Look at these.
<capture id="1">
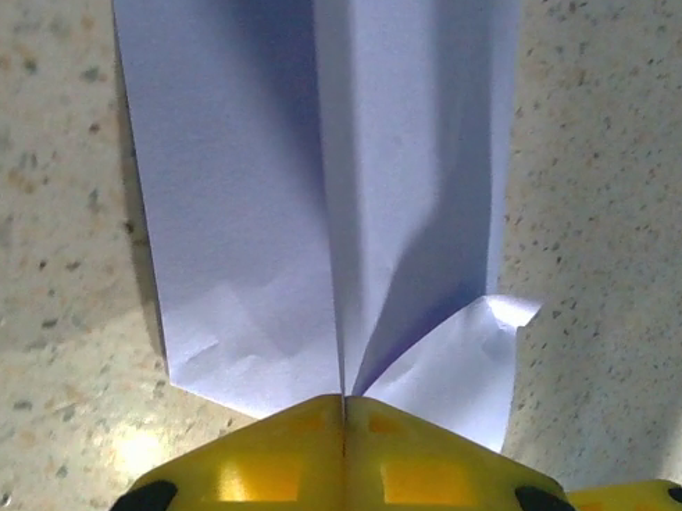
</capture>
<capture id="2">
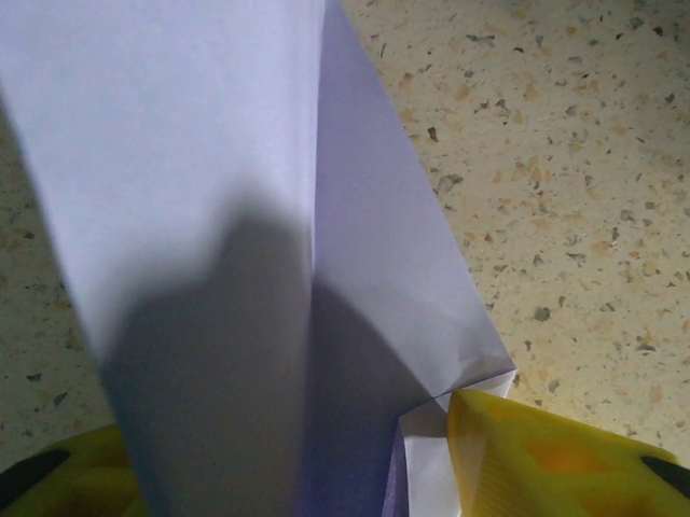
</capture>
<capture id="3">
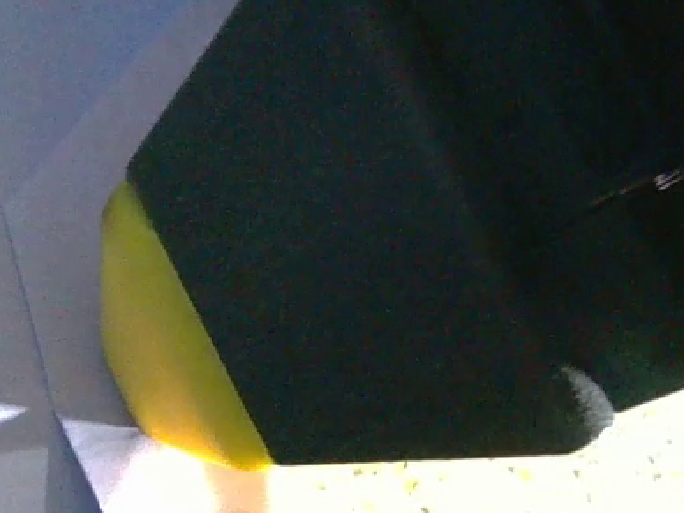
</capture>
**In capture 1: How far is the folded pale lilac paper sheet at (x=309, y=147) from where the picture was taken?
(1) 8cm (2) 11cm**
2

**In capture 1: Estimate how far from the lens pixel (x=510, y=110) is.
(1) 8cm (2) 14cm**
2

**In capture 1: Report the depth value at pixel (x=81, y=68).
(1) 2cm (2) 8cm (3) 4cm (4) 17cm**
2

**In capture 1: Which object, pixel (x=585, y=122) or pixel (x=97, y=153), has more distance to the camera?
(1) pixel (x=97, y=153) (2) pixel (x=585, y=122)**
2

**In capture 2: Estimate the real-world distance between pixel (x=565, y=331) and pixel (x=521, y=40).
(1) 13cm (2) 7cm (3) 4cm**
2

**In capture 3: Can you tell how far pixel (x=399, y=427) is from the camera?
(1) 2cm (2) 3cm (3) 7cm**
3

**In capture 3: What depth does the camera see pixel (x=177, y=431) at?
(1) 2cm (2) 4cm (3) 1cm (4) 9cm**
4

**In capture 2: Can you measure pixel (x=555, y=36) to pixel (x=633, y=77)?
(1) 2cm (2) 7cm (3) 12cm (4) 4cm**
1

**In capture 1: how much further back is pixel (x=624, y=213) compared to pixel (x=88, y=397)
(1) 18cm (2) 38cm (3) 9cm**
3

